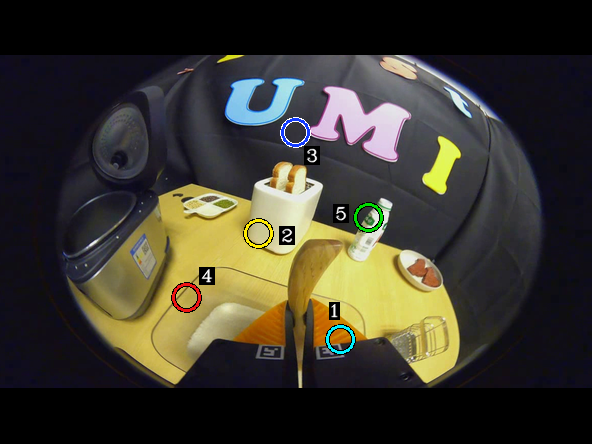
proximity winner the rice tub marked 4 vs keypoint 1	keypoint 1
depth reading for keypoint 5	39 cm
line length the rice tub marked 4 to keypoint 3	65 cm
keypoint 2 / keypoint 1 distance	32 cm
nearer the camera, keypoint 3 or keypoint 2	keypoint 2
